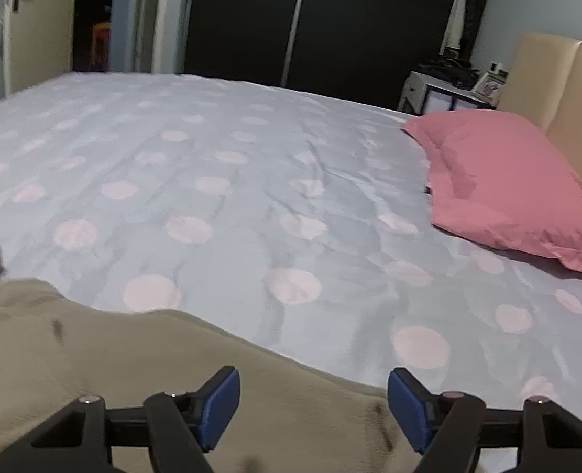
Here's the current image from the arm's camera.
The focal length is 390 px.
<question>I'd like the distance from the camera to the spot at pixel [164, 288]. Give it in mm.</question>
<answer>453 mm.</answer>
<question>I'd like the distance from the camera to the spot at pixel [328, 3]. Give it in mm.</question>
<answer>2017 mm.</answer>
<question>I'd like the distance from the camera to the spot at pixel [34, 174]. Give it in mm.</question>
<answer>650 mm.</answer>
